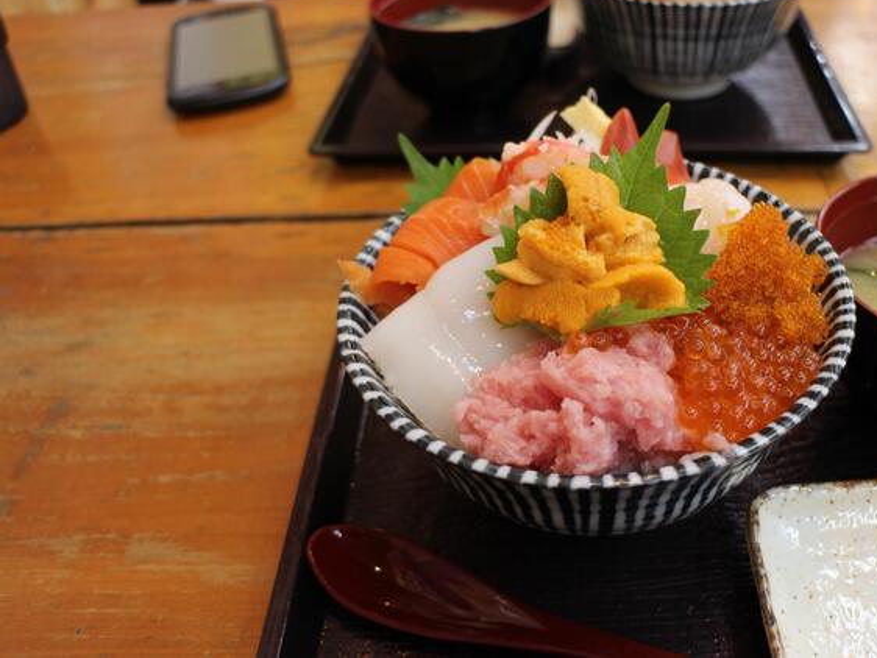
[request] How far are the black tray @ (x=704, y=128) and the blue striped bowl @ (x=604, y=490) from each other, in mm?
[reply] 321 mm
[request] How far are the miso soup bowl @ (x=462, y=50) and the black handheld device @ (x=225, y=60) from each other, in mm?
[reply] 206 mm
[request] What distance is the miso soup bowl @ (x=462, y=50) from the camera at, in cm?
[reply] 60.2 cm
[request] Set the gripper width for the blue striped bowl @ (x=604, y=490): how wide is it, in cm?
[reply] 15.2 cm
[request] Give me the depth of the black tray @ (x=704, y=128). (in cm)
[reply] 63.9 cm
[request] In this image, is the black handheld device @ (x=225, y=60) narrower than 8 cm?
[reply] yes
